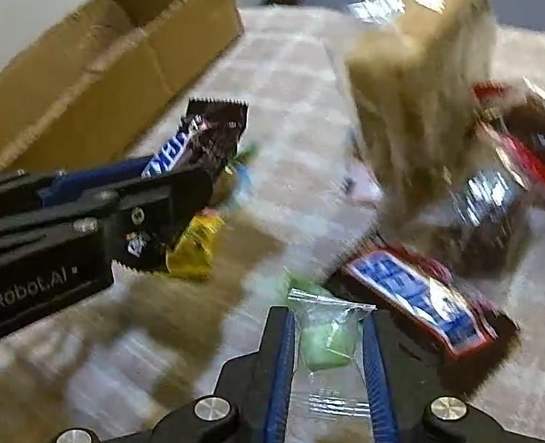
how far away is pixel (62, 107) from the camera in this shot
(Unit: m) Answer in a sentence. The camera sees pixel (62, 107) at a depth of 0.249 m.
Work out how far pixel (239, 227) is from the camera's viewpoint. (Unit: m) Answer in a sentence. The range from the camera to pixel (239, 227) is 0.249 m.
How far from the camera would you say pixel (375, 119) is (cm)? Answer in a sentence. The depth of pixel (375, 119) is 17.4 cm.
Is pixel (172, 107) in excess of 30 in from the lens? no
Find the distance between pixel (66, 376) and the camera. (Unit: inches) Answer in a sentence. Pixel (66, 376) sits 8.7 in from the camera.
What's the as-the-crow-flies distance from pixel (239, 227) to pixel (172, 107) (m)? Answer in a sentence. Pixel (239, 227) and pixel (172, 107) sit about 0.134 m from each other.
